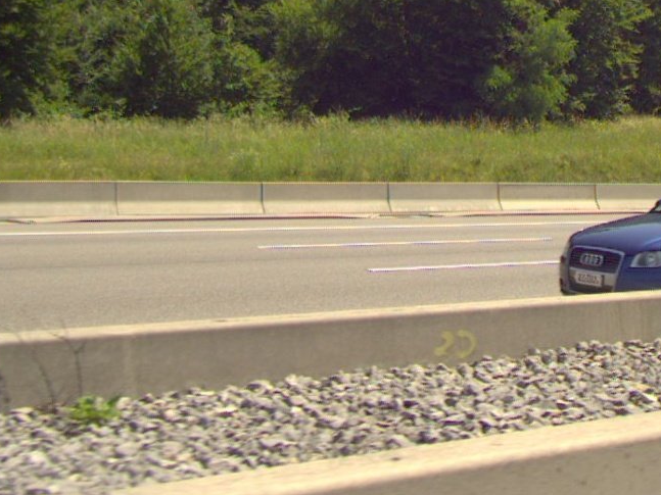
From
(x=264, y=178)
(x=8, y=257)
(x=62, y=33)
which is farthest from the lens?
(x=62, y=33)

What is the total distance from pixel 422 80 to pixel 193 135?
1808 cm

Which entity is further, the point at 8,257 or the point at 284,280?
the point at 8,257

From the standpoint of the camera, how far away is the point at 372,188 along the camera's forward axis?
86.0 ft

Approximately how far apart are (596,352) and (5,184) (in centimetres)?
1970

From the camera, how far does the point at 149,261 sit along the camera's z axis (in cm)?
1342

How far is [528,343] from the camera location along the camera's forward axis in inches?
180

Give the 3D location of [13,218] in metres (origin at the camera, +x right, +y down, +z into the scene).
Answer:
(-6.33, -0.59, 21.01)

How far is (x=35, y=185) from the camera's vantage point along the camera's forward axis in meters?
22.6

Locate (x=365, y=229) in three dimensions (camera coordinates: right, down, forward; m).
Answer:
(0.68, -0.34, 19.09)

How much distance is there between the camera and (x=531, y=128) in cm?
4390

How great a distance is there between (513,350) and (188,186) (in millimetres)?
20076

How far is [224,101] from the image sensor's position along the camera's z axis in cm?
4628

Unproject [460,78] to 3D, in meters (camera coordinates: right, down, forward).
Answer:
(6.70, -8.35, 50.79)

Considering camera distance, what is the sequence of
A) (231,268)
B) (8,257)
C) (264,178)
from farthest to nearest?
(264,178), (8,257), (231,268)

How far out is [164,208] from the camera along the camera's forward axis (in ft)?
77.2

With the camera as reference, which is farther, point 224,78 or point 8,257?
point 224,78

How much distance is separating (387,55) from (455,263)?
35241mm

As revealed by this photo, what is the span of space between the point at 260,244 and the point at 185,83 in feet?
100

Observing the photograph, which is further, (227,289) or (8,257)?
(8,257)

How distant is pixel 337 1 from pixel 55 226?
28934mm

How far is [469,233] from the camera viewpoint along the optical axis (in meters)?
18.4

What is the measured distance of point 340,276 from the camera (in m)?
12.1
